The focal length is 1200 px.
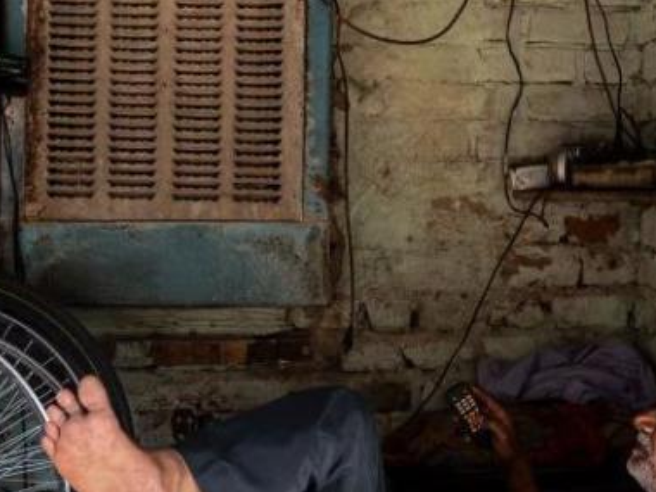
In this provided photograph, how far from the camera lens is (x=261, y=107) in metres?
3.52

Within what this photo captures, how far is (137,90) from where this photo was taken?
3419 millimetres

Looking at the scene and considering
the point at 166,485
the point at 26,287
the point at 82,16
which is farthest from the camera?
the point at 82,16

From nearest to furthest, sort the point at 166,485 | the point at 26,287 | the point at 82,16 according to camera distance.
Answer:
the point at 166,485 < the point at 26,287 < the point at 82,16

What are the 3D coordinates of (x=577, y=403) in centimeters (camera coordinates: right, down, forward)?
(71, 46, 360)

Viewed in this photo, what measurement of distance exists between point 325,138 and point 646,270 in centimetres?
108

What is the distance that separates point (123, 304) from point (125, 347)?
145 mm

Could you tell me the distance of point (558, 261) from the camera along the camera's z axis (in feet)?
12.7

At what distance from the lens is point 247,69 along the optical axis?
3.51 metres

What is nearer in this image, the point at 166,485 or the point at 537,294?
the point at 166,485

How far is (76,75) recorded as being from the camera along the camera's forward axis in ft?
11.1

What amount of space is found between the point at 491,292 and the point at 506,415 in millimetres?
777

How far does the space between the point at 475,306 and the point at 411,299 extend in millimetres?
204

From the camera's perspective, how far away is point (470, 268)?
380 centimetres

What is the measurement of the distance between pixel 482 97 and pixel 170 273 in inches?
44.1

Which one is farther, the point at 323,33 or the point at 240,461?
the point at 323,33

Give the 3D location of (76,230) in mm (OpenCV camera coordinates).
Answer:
(-716, -45, 3366)

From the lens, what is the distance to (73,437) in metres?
2.09

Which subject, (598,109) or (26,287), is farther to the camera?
(598,109)

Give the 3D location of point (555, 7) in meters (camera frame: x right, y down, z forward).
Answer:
(0.68, -0.73, 3.84)

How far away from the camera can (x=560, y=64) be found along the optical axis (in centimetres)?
385

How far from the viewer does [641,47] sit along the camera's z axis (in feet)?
12.7

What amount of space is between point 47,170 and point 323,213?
2.69ft
